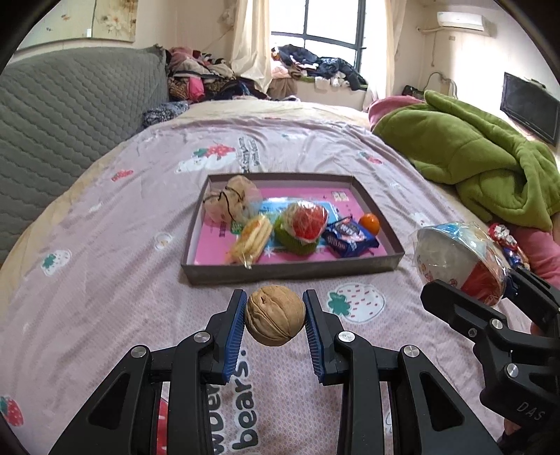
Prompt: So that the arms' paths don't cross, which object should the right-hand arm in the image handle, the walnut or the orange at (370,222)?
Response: the orange

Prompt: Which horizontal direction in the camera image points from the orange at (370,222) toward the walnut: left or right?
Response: left

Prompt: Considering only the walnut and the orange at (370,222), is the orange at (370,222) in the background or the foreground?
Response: the background

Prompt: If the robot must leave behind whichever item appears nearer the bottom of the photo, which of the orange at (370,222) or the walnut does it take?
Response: the orange

